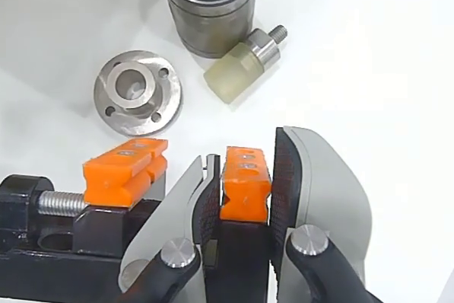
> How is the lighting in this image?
The scene is brightly lit, with soft shadows on the white surface.
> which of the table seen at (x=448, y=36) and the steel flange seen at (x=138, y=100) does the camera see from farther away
table
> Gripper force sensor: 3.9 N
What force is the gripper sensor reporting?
3.9 N
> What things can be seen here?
There are gripper fingers, a black vise with two orange jaw pieces, a round metal flange, a metal cylinder, and a metal part with a cream-coloured tip.
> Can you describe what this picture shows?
A robot gripper with grey and black fingers reaches down to an orange jaw piece on a black vise, with several metal parts lying on a white surface nearby.
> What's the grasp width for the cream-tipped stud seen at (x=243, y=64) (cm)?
2.5
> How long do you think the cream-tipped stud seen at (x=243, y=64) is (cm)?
6.3
